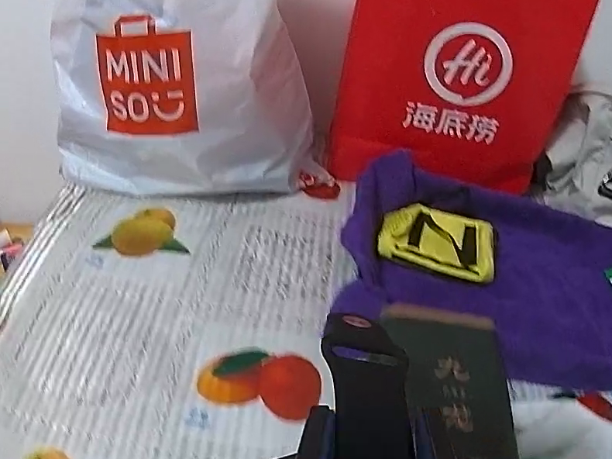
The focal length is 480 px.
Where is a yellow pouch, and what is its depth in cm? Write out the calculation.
Pixel: (443, 242)
Opposite edges: (380, 226), (493, 255)
Size in pixels = sqrt((493 - 380)^2 + (255 - 226)^2) = 117 px
True size ≈ 10.3 cm
Depth = focal length * true size / size in pixels = 480 * 10.3 / 117 = 42.3 cm
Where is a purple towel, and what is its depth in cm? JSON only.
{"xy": [551, 301], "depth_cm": 43.2}
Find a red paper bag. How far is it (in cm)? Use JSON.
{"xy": [465, 43], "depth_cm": 39.0}
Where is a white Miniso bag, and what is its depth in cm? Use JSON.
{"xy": [177, 67], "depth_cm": 30.2}
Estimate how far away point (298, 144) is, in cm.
44.1
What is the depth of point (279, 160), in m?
0.42
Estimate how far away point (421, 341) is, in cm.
28.4
